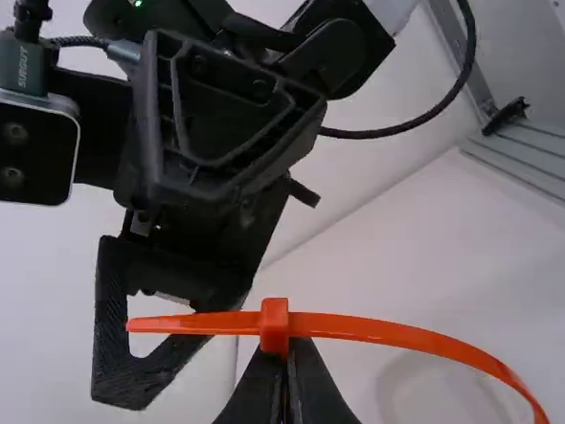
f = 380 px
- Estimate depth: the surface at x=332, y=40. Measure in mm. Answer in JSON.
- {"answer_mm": 213}
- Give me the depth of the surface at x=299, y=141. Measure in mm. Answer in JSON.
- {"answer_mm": 121}
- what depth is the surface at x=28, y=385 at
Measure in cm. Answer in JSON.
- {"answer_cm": 52.2}
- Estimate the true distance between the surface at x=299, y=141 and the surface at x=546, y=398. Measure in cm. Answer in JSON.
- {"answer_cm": 46.0}
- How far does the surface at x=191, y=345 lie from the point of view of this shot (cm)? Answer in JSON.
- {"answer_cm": 12.2}
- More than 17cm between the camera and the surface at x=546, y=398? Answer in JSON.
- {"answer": true}
